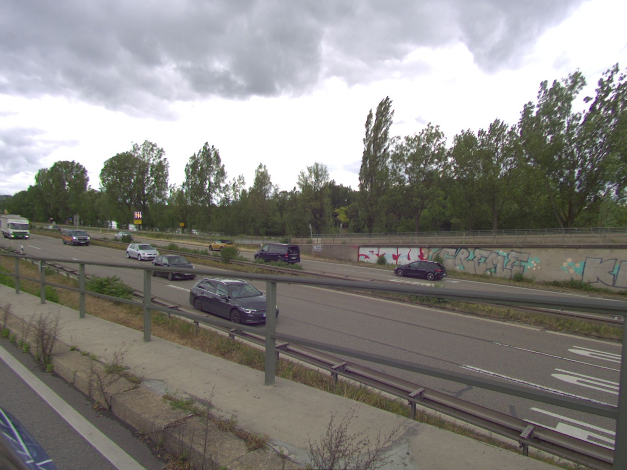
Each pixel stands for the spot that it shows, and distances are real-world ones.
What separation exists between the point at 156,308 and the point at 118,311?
172cm

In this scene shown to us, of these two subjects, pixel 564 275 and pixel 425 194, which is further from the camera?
pixel 425 194

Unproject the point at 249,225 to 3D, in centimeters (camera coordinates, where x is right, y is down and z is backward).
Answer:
(-1289, -184, -7921)

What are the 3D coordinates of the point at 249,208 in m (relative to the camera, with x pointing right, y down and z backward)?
(-11.90, -4.83, -72.94)

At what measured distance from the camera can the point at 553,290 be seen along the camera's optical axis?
26940 mm

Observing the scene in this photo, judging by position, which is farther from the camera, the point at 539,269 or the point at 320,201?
the point at 320,201

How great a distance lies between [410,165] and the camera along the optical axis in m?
45.4

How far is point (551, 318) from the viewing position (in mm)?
16654

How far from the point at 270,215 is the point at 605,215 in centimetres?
5160

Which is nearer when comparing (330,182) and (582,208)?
(582,208)

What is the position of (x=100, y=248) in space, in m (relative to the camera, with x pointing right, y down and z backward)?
(-26.69, 1.66, -49.57)

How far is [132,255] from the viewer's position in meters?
37.0

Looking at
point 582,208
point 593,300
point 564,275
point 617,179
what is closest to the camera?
point 593,300

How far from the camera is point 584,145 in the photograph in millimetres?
38063

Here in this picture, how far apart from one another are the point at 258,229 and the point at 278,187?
28.0 ft

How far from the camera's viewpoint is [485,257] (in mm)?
32373

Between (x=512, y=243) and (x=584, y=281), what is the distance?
31.5 feet

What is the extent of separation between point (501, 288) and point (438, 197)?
1620 centimetres

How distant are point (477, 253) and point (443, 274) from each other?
5809 millimetres

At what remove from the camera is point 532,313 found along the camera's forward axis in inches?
674

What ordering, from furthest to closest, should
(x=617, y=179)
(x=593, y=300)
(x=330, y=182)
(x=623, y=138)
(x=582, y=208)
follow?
(x=330, y=182) → (x=582, y=208) → (x=617, y=179) → (x=623, y=138) → (x=593, y=300)

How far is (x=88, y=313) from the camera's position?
15856 mm

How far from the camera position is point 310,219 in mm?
63141
